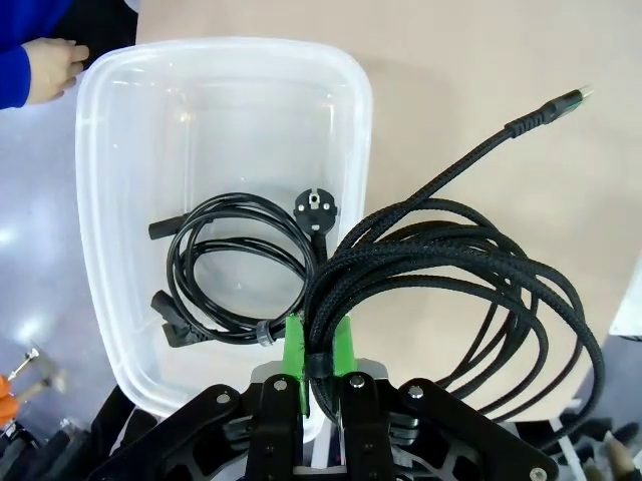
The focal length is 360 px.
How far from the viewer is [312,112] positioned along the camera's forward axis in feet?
0.980

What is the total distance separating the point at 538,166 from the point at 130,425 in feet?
5.085

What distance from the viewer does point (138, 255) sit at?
322 millimetres

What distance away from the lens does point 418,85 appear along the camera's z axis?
291 mm

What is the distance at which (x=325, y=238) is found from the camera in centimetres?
30.4

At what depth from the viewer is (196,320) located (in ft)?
1.119

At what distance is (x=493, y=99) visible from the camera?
0.944 ft

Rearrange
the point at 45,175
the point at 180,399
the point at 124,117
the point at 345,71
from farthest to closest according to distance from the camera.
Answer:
the point at 45,175
the point at 180,399
the point at 124,117
the point at 345,71

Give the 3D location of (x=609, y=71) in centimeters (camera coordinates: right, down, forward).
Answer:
(29.8, -18.2, 25.5)

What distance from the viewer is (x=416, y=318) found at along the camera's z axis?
38.2cm

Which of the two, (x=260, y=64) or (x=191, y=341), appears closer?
(x=260, y=64)

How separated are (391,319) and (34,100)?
525 mm

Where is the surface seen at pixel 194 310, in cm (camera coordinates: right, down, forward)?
(-13.8, 6.8, 37.7)

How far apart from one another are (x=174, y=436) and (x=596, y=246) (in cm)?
43.2

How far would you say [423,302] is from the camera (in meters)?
0.373

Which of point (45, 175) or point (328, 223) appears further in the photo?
point (45, 175)

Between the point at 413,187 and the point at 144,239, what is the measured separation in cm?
26.4

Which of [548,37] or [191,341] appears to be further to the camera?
[191,341]

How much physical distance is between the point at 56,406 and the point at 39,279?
122.9 cm

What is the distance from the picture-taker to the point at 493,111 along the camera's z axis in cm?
29.2

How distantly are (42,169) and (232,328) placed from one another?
1590 mm

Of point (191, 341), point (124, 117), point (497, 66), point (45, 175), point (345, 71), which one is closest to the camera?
point (345, 71)

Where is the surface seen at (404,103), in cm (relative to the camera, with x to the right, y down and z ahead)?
(7.5, -12.8, 29.9)
